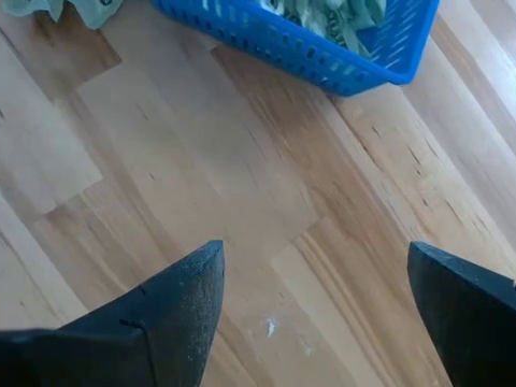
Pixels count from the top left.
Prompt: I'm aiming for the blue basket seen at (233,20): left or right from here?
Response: Left

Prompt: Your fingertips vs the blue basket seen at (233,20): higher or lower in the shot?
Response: Lower

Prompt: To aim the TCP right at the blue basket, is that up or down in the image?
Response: Up

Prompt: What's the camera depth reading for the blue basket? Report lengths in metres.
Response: 0.171 metres

